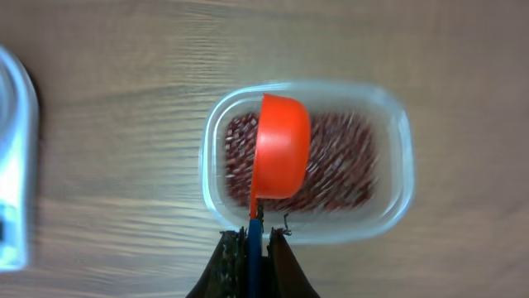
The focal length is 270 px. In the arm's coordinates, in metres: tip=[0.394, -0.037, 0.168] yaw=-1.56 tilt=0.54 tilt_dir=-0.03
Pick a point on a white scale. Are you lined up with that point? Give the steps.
White scale: pixel (19, 106)
Going straight down, the gripper lands at: (258, 202)
Offset right in the picture ≈ -0.229 m
Offset up in the picture ≈ 0.090 m
Picture right, in the arm's axes = (cos(yaw), sin(yaw)) = (cos(-1.56), sin(-1.56)) = (0.011, -1.000)
Picture up, in the arm's axes = (-sin(yaw), cos(yaw)) = (1.000, 0.011)
Move = offset right × picture right + offset up × picture up = -0.229 × (0.011, -1.000) + 0.090 × (1.000, 0.011) = (0.087, 0.230) m
Target = tip + move = (0.394, -0.037) + (0.087, 0.230) = (0.481, 0.193) m
Length of the move = √(0.087² + 0.230²) = 0.246 m
Lined up (within 0.02 m)? 0.246 ≥ 0.02, so no
